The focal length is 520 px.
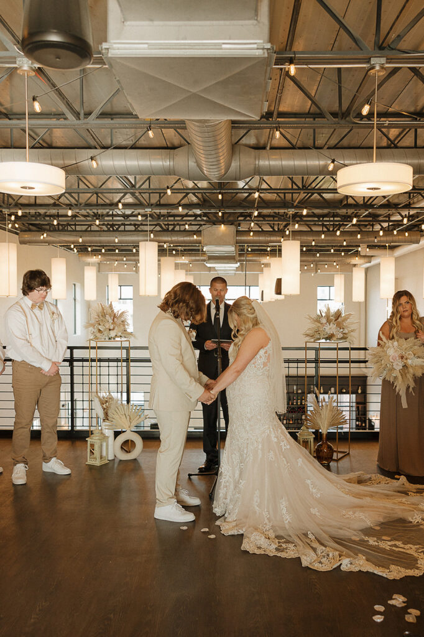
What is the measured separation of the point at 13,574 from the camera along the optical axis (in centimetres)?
322

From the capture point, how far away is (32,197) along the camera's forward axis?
12.9 metres

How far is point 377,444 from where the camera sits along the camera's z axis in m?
6.74

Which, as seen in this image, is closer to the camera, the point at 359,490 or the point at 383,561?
the point at 383,561

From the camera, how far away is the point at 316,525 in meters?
3.63

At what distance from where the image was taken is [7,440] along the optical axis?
6965 millimetres

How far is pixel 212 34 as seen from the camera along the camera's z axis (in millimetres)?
2895

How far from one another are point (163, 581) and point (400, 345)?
338 cm

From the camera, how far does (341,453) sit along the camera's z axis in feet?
20.5

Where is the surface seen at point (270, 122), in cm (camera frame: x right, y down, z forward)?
(78, -259, 684)

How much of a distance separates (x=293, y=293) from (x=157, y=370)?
621cm

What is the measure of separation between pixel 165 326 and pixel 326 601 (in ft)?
6.88

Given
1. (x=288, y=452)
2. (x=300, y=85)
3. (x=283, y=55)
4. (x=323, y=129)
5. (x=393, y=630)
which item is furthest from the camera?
(x=323, y=129)

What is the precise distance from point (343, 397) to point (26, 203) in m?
15.0

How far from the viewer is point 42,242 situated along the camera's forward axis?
46.4ft

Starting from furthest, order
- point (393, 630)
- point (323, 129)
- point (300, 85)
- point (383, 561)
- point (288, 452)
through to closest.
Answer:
1. point (323, 129)
2. point (300, 85)
3. point (288, 452)
4. point (383, 561)
5. point (393, 630)

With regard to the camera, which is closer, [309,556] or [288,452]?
[309,556]

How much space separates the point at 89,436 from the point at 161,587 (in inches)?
134

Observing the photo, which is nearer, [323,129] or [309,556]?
[309,556]

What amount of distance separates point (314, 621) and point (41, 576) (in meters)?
1.66

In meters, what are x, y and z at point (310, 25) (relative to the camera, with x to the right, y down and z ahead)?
(1.00, -2.97, 5.25)

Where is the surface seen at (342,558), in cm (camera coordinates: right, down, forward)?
(82, 152, 328)

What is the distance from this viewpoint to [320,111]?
7027 mm
